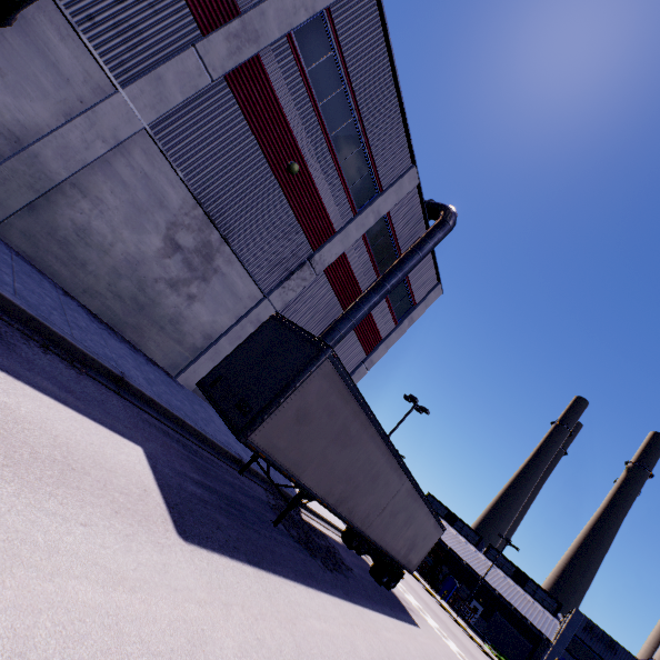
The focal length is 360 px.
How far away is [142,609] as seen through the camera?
3.37 m

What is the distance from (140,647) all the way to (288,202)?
13856 millimetres

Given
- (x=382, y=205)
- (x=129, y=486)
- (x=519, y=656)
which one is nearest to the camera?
(x=129, y=486)

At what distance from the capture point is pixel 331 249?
16.5 meters

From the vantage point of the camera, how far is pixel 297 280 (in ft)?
52.2

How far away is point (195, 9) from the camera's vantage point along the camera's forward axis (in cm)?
1035

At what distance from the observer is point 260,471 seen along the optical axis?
41.0ft

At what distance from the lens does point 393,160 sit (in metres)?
17.1

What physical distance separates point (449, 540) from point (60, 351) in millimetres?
58212

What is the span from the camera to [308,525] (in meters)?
13.4

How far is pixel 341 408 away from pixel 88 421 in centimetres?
547

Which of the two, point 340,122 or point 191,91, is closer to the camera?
point 191,91

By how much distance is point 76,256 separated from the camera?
35.2 feet

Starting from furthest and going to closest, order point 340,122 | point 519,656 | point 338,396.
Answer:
point 519,656 > point 340,122 > point 338,396

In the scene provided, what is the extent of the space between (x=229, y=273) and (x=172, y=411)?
6356 millimetres

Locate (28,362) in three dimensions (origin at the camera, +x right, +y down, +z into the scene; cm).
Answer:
(-477, 53, 566)

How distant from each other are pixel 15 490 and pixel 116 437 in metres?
2.82

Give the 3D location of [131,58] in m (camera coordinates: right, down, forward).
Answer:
(-5.36, -7.33, 9.89)

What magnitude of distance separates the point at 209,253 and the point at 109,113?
188 inches

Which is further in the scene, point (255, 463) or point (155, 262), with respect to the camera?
point (255, 463)

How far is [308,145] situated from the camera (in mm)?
14045

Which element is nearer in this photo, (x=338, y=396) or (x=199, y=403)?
(x=338, y=396)

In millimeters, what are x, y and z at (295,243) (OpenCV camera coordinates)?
(-1491, -3668, 15356)
